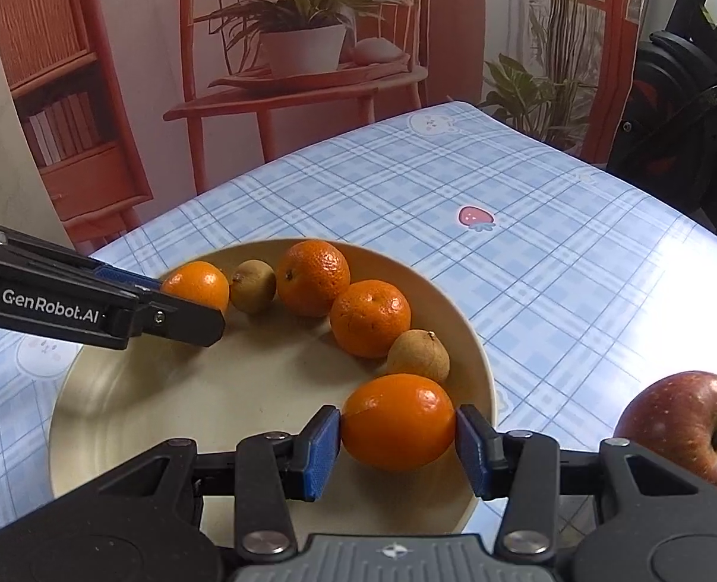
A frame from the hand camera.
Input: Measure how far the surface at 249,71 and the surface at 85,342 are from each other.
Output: Estimated: 67.7cm.
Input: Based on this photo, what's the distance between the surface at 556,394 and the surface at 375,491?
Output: About 9.6cm apart.
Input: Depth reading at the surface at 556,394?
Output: Estimated at 18.8cm.
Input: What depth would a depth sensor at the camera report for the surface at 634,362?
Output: It's about 19.5cm away.
